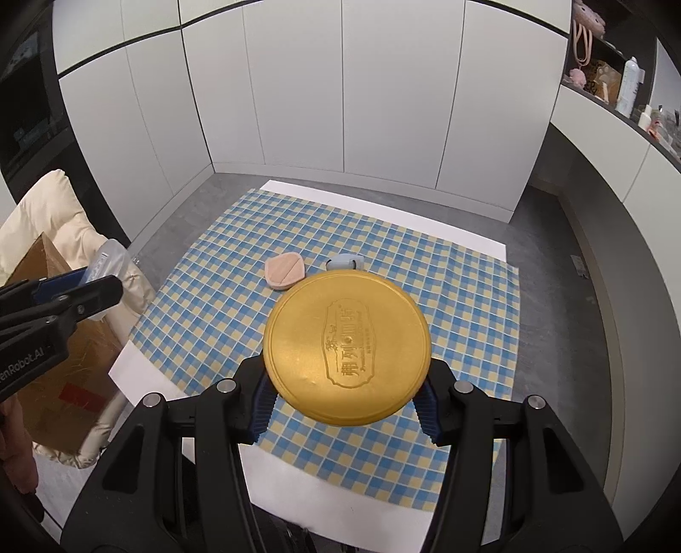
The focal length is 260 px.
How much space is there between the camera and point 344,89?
0.94m

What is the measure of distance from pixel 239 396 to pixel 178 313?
36.8cm

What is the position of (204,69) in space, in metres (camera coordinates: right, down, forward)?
(-0.730, -1.061, 0.949)

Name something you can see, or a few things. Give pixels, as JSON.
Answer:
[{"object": "white table", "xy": [333, 505]}]

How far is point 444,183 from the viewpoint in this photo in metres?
1.15

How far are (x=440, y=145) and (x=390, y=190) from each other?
0.36 meters

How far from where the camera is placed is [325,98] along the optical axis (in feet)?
3.27

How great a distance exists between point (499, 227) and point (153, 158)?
1.83 meters

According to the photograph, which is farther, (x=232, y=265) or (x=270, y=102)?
(x=270, y=102)

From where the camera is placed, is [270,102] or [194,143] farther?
[194,143]

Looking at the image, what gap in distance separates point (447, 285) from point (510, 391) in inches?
7.69

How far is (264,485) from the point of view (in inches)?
8.51

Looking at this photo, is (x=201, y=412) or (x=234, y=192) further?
(x=234, y=192)

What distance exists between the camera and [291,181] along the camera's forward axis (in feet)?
4.55

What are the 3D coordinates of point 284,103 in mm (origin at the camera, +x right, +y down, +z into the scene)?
(-275, -792, 1059)

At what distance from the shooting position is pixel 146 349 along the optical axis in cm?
31.6

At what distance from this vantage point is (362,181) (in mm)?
1294

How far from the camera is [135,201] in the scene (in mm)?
994
